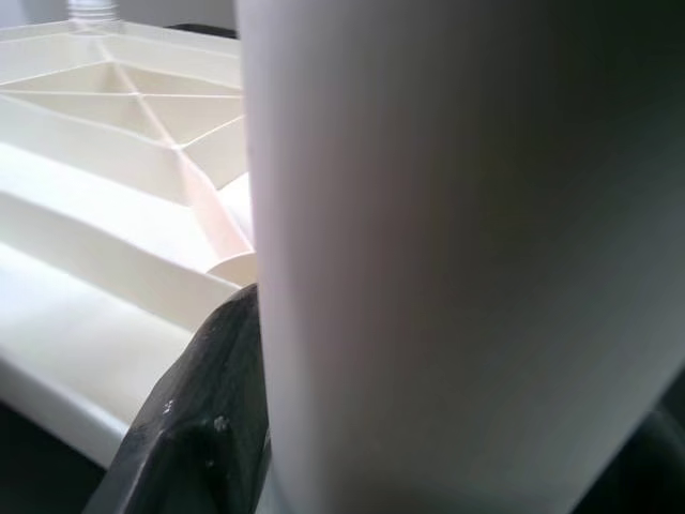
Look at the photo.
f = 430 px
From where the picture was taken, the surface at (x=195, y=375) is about 62 mm away.
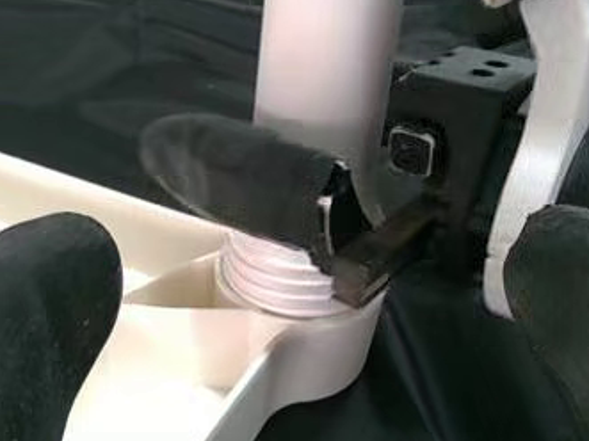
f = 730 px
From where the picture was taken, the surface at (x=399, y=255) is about 182 mm away.
